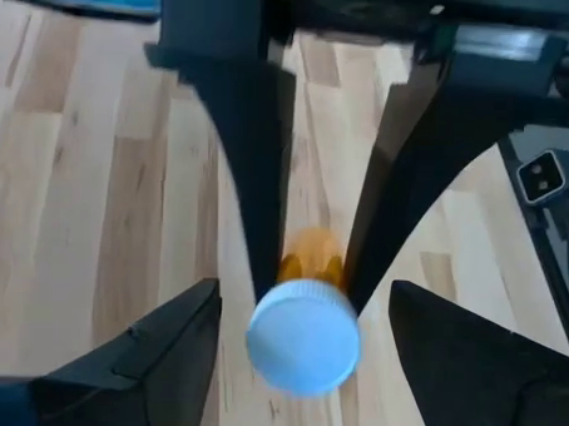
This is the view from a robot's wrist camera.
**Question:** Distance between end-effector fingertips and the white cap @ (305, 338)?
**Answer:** Looks like 0.9 inches.

